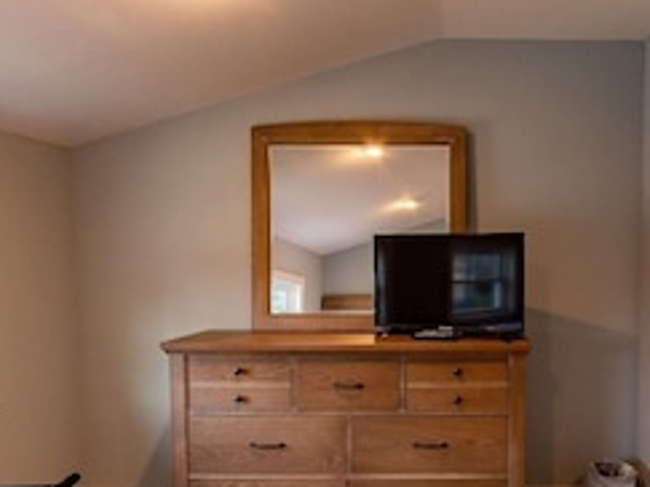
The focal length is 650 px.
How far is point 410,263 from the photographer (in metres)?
2.97

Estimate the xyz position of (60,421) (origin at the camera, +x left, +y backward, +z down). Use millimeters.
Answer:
(1181, -3417, 869)

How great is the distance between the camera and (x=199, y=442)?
2.86 metres

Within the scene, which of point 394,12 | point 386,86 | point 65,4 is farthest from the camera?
point 386,86

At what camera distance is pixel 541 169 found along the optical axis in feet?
10.2

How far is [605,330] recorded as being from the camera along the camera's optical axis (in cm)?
300

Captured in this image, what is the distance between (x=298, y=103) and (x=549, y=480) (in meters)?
2.27

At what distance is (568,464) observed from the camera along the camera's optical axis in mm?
3022

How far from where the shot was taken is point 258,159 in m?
3.40

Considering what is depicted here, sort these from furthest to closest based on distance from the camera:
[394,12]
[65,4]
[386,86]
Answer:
[386,86], [394,12], [65,4]

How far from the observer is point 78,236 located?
3632 mm

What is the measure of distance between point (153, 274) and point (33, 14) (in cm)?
150

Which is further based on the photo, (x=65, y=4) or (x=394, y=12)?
(x=394, y=12)

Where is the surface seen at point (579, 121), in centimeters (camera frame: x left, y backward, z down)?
(-128, -307, -60)

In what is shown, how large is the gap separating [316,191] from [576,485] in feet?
6.49

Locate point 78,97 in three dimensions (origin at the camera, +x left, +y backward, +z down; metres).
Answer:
(0.93, -3.04, -0.57)

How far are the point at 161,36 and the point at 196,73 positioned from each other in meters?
0.42

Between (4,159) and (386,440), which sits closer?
(386,440)

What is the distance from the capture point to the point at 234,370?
2.84 meters

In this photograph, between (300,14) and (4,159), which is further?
(4,159)

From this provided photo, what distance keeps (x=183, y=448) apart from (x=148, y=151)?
58.8 inches

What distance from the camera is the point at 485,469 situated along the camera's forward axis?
2.59m

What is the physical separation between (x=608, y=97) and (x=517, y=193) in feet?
2.13
